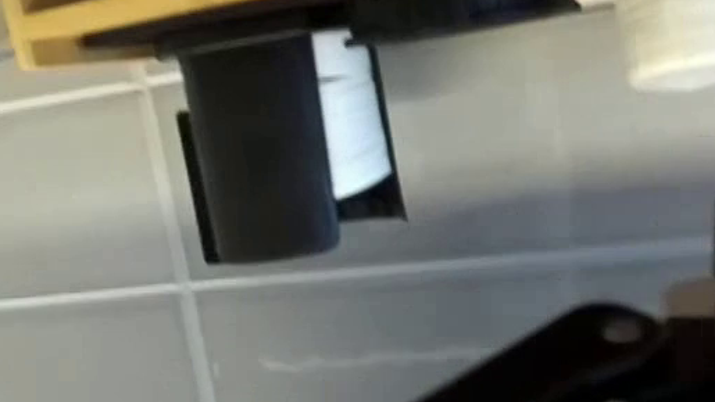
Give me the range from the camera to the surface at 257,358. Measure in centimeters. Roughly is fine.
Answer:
51 centimeters.
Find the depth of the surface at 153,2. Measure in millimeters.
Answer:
329 millimeters.
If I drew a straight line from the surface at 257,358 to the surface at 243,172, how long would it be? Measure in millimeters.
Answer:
178 millimeters.
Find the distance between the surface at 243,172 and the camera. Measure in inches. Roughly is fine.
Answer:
14 inches.
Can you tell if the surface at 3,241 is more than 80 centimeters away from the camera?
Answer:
No.
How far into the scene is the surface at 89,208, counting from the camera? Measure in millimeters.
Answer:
550 millimeters.
